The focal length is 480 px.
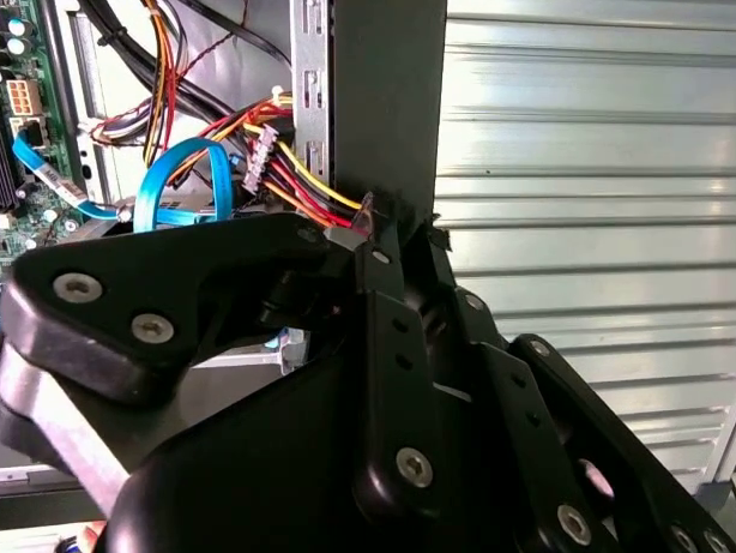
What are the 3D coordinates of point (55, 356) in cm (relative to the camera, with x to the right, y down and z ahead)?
(-4.3, 1.1, 6.5)

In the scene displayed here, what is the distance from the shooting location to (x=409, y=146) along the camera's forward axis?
0.163 metres

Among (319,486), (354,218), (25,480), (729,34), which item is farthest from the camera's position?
(729,34)

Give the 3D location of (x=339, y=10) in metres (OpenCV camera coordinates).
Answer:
(-0.009, -0.082, 0.145)

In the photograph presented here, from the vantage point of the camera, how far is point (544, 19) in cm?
31.8

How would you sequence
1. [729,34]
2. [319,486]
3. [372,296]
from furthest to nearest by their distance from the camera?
[729,34]
[372,296]
[319,486]

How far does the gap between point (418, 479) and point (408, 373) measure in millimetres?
21

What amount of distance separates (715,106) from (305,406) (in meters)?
0.420

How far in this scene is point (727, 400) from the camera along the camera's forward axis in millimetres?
476

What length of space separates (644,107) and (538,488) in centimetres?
36.7

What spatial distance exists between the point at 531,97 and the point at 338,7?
233 mm

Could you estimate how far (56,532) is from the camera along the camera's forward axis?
416 mm

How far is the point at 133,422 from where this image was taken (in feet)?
0.218

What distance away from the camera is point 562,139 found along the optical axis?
13.79 inches

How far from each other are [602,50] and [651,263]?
180mm

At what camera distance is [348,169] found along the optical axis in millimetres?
163

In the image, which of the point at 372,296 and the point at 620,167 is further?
the point at 620,167

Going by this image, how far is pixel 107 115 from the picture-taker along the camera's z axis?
29.5cm

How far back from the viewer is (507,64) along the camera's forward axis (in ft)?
1.067

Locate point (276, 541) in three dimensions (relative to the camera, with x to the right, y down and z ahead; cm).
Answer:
(-1.1, 3.1, 5.6)

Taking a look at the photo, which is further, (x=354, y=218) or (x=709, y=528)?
(x=354, y=218)

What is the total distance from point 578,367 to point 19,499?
41.4 centimetres

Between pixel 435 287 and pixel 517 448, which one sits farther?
pixel 435 287
